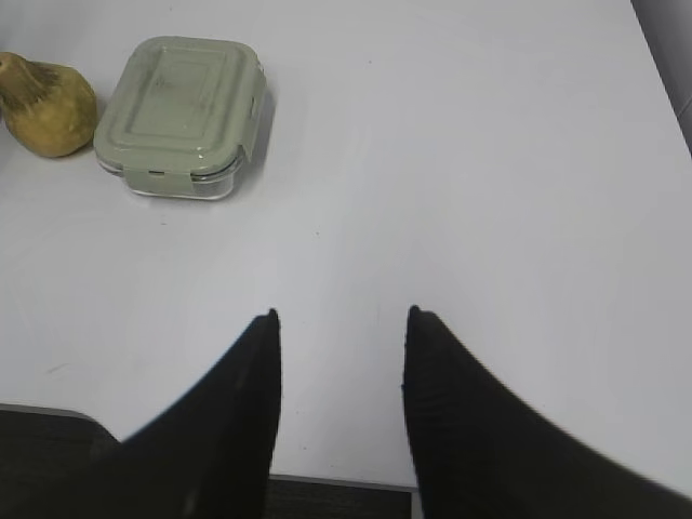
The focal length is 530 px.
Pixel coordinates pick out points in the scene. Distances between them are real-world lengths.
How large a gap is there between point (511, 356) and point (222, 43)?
1.060 feet

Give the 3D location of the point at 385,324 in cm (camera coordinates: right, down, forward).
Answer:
(2.5, 5.9, 36.3)

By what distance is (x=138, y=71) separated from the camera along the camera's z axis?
0.40 meters

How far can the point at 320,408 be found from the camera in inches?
13.02

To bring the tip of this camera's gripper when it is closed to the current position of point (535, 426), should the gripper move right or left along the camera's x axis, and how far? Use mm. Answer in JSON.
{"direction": "right", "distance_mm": 28}

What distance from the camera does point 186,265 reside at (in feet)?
1.25

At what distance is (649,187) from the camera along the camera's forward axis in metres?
0.44

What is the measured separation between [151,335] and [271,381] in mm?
276

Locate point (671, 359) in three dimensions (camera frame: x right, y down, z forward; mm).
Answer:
(217, 80, 359)

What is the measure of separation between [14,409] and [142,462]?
323 millimetres

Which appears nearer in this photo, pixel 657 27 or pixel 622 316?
pixel 622 316

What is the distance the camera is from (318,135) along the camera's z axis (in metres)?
0.46

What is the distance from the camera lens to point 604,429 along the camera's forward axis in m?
0.33

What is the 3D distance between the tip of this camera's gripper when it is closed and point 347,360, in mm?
234

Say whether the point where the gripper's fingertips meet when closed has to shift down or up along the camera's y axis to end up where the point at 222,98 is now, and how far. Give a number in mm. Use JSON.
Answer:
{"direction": "up", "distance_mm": 129}

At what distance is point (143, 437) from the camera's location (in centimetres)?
7.2

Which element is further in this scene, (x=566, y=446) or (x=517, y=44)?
(x=517, y=44)

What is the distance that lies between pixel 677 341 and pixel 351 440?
0.23 meters

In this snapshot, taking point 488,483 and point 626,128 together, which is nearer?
point 488,483

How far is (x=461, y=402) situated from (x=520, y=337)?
0.30m

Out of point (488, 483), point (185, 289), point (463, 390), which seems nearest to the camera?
point (488, 483)

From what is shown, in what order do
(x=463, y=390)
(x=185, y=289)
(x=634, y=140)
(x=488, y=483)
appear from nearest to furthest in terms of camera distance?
(x=488, y=483) → (x=463, y=390) → (x=185, y=289) → (x=634, y=140)

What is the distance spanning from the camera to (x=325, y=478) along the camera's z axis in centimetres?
30.9

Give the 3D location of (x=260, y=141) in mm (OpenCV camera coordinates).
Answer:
(-75, -84, 452)

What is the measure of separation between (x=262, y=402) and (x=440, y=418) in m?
0.03

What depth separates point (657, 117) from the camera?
490 mm

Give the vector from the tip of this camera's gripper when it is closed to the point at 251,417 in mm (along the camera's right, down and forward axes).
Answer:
(-15, 3, -35)
